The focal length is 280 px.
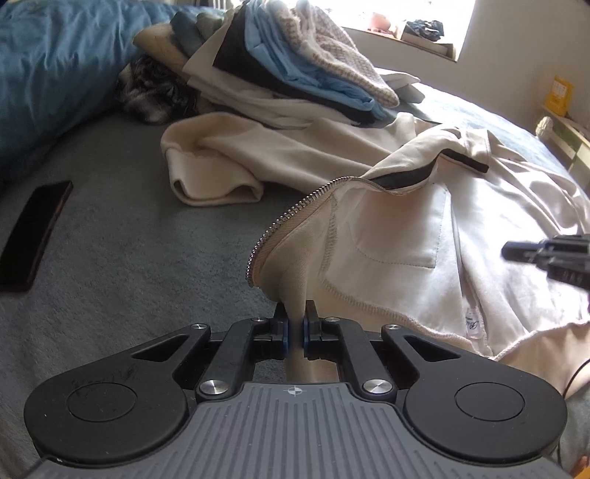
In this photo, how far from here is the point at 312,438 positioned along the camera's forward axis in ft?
0.147

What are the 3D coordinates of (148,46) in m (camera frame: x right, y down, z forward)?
(-0.233, -0.309, 0.307)

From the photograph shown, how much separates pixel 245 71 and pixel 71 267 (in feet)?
0.997

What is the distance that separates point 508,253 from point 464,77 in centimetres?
166.0

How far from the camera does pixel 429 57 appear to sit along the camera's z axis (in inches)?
49.49

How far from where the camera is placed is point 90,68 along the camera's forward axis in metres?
0.273

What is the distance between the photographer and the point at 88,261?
0.195m

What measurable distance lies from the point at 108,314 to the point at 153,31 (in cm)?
42.3

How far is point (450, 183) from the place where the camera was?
33.8 centimetres

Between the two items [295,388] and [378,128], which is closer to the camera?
[295,388]

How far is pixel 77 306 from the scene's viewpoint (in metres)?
0.167

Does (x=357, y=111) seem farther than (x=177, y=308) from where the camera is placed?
Yes

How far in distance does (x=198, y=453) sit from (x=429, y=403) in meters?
0.051

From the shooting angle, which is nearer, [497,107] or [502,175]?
[502,175]

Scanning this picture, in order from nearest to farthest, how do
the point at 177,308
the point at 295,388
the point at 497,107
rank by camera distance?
the point at 295,388
the point at 177,308
the point at 497,107

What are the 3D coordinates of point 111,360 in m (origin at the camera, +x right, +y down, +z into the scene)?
(-0.054, 0.034, 0.062)

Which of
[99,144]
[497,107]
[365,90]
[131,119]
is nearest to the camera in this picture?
[99,144]

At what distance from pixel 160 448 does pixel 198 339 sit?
4.5 cm

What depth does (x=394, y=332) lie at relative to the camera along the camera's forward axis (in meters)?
0.089

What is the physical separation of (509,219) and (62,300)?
53.2cm

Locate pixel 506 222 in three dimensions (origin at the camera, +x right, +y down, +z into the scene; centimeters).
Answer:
(29.3, -2.9, 30.6)

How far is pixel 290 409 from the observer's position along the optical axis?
5.3 centimetres

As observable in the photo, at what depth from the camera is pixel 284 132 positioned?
0.356m
